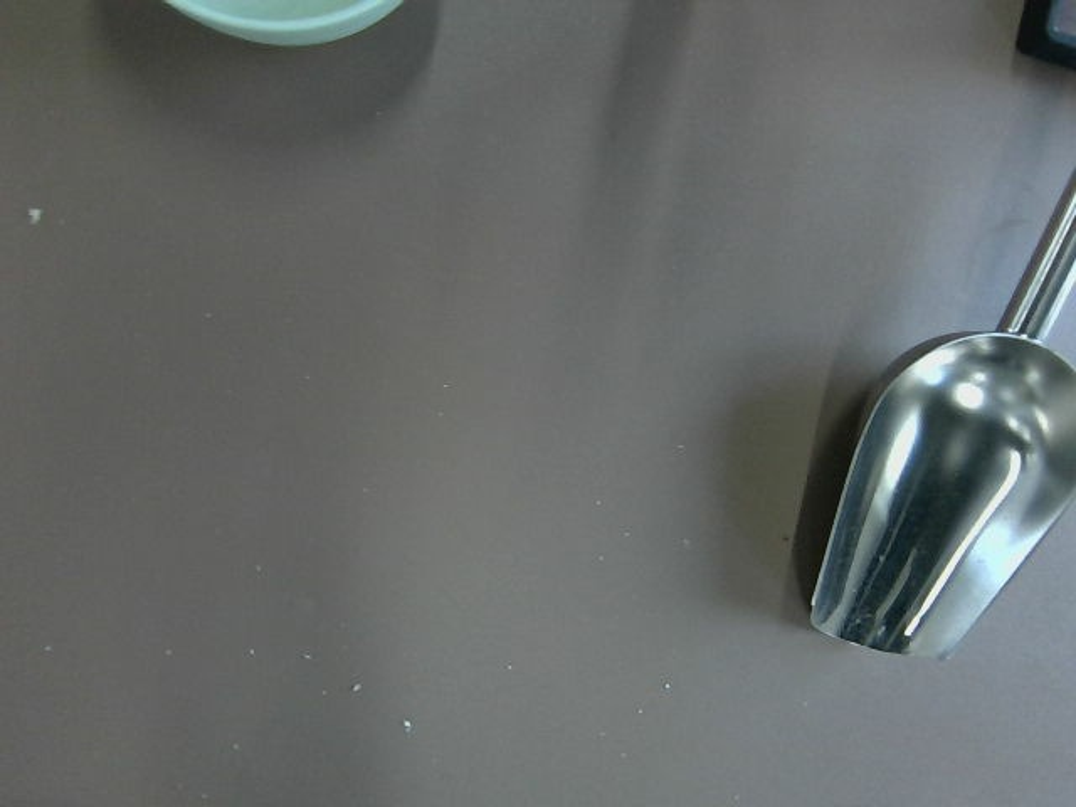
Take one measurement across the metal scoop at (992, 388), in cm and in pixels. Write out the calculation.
Real span ≈ 18.5 cm
Endpoints: (904, 652), (1045, 230)
Apparent span = √((1045 − 904)² + (652 − 230)²) = 445 px
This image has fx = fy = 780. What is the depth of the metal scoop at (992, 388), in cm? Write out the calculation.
Depth = focal length × real span / apparent span = 780 × 18.5 / 445 = 32.4 cm
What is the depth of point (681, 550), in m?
0.342
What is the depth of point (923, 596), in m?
0.332
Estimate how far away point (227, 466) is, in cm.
31.8
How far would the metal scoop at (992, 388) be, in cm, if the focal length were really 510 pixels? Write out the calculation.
Depth = focal length × real span / apparent span = 510 × 18.5 / 445 = 21.2 cm
